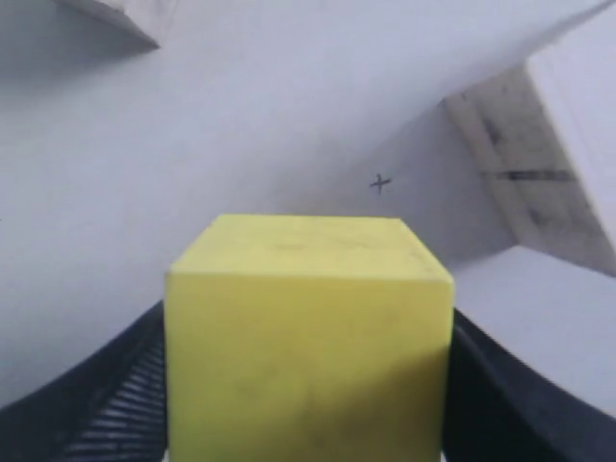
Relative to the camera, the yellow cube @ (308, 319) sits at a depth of 10 centimeters.
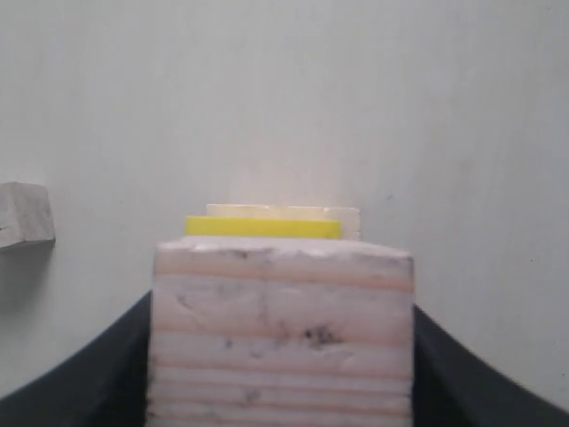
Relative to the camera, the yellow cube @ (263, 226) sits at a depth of 18 centimeters.
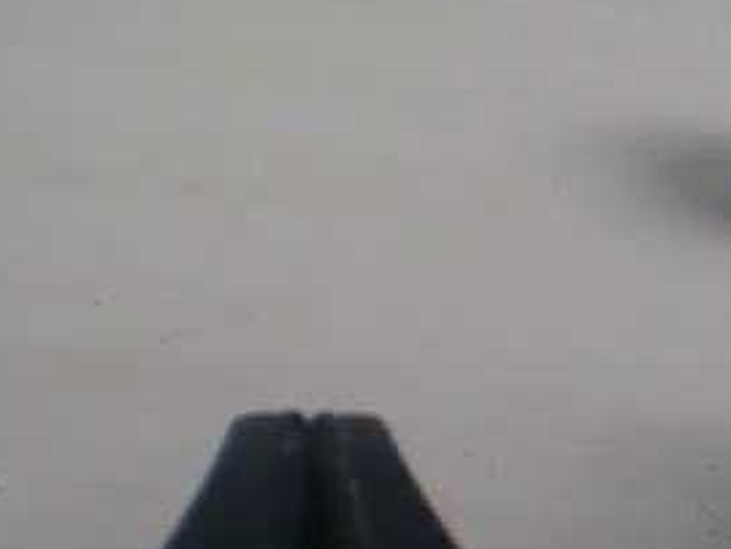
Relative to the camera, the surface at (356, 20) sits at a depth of 54 centimeters.
